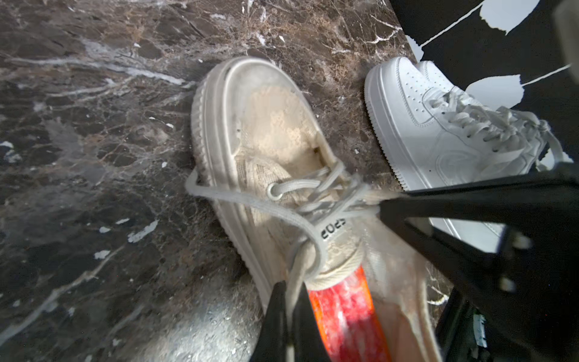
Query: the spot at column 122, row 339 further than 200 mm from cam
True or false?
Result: false
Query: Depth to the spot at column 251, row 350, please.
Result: 146 mm
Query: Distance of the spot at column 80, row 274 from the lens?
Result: 113 mm
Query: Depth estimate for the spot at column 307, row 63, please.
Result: 255 mm
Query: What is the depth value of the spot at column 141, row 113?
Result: 148 mm
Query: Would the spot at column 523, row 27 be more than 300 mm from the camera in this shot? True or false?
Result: true
